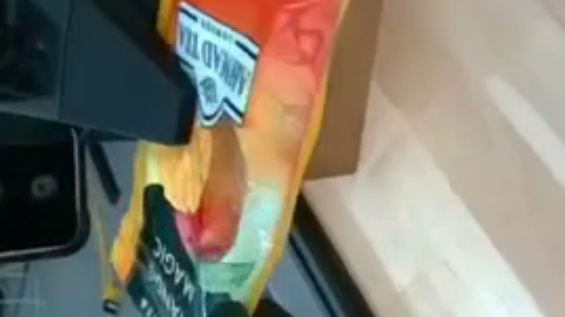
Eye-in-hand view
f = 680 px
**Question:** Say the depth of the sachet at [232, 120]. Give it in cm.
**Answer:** 12.6 centimeters.

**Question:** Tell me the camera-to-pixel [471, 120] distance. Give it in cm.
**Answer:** 35.0 centimeters.

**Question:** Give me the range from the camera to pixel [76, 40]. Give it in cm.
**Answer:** 14.1 centimeters.

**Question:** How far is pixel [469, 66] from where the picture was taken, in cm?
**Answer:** 34.9 centimeters.

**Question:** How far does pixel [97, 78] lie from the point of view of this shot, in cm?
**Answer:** 13.9 centimeters.

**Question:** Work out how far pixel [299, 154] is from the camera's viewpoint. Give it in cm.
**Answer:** 11.4 centimeters.

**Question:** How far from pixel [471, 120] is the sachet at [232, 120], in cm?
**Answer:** 24.6 centimeters.

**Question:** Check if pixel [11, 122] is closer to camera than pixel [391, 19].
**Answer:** Yes.

